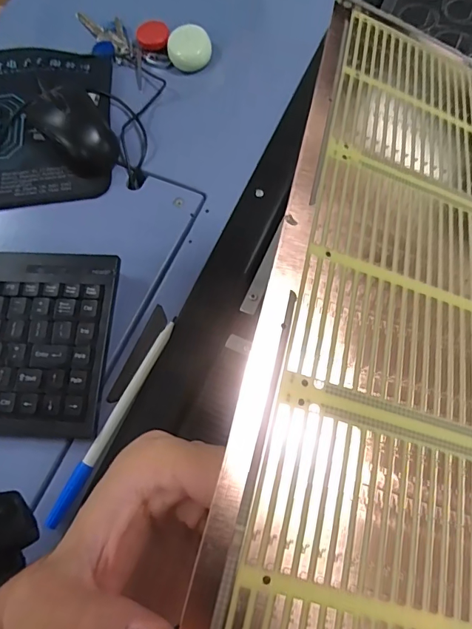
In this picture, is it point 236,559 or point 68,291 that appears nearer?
point 236,559

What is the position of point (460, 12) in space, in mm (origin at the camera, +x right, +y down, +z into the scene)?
(247, -332, 477)

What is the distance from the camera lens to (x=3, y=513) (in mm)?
224

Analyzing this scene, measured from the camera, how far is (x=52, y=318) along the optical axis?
343 millimetres

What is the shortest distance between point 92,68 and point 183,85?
4.10 inches

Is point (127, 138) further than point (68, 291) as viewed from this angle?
Yes

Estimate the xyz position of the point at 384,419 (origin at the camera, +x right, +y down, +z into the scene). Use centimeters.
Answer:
(4.3, 3.0, 12.5)

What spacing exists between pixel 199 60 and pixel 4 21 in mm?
222

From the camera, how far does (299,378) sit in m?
0.12

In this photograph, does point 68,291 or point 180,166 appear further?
point 180,166

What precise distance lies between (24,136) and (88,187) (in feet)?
0.32

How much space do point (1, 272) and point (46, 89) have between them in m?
0.21

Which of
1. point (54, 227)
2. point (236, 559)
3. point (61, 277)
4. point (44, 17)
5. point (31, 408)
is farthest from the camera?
point (44, 17)

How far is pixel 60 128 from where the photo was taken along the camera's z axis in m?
0.41

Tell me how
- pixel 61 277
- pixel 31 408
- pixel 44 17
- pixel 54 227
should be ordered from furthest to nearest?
pixel 44 17 > pixel 54 227 > pixel 61 277 > pixel 31 408

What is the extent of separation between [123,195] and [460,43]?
39.1cm

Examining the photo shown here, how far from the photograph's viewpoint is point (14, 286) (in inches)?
13.87

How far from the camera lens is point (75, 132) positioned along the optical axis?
0.41 m

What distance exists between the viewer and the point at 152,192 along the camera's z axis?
428 millimetres

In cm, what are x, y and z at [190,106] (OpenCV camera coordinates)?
(-4.9, -22.2, 46.5)

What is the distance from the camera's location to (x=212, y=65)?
19.84 inches

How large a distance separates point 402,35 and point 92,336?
10.87 inches

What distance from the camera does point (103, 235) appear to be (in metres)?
0.42
